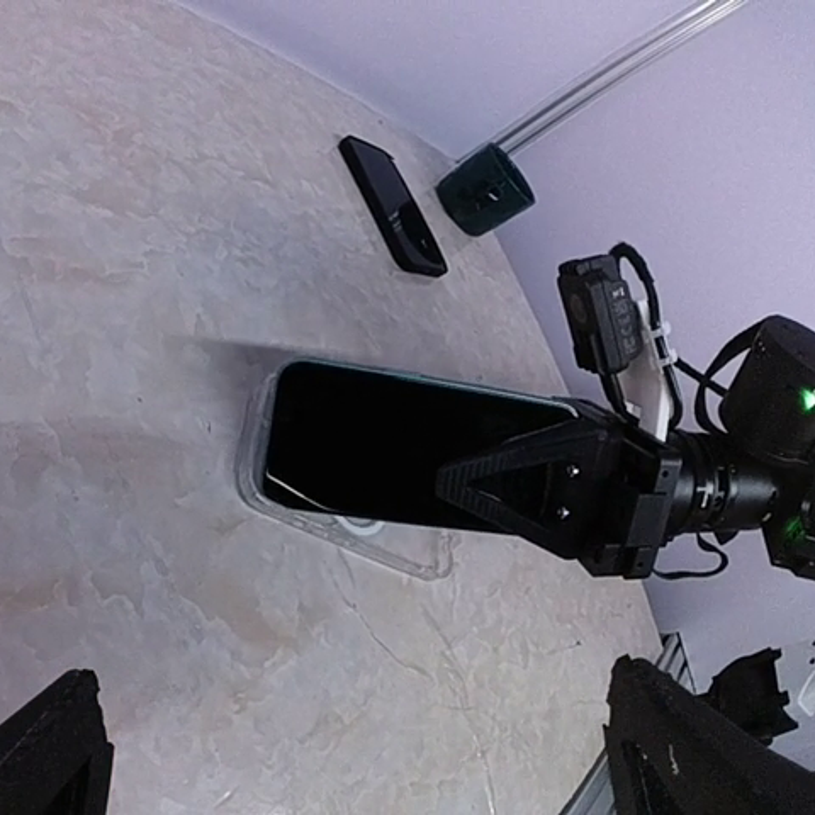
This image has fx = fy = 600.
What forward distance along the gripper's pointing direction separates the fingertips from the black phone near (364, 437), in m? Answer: 0.175
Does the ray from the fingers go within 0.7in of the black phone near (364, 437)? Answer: No
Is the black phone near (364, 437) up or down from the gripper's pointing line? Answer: down
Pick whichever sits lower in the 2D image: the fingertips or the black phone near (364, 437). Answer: The fingertips
